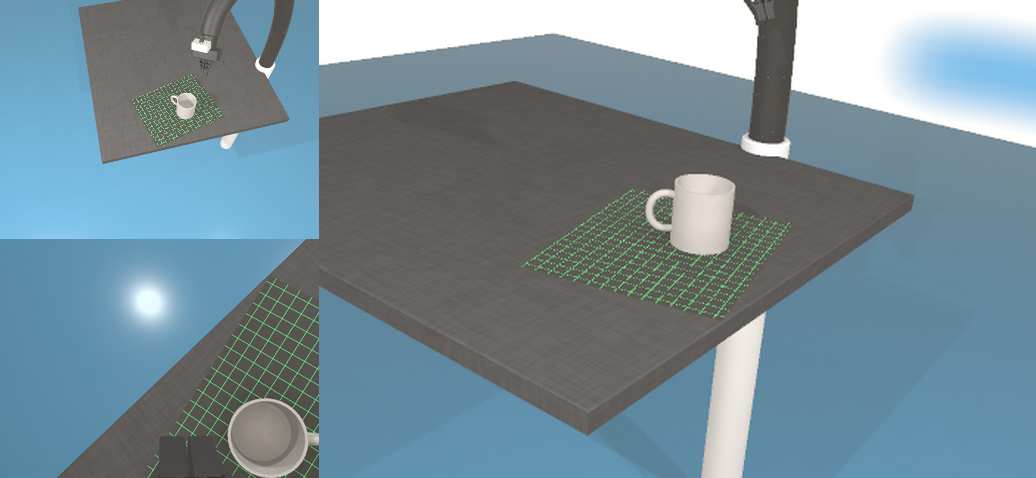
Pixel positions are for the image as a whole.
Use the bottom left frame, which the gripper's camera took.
Q: Given the mug at (271, 438) and point (30, 411), return the one closer to the camera. Use a full sentence.
A: Looking at the mug at (271, 438) and point (30, 411), the camera sits closer to the mug at (271, 438).
Q: Please determine how far apart point (14, 404) and the mug at (271, 438) are. Roughly is fine. Use a full sentence.
A: The distance separating point (14, 404) and the mug at (271, 438) is roughly 144 centimetres.
Q: Checking: how far is point (158, 400) from my camera right now? Roughly is fine. Use a full sentence.
A: Looking through the camera, point (158, 400) is about 44 centimetres away.
Q: Say the depth of point (103, 307). Roughly is fine. Use a full sentence.
A: Seen from the camera, point (103, 307) lies at a depth of 151 centimetres.
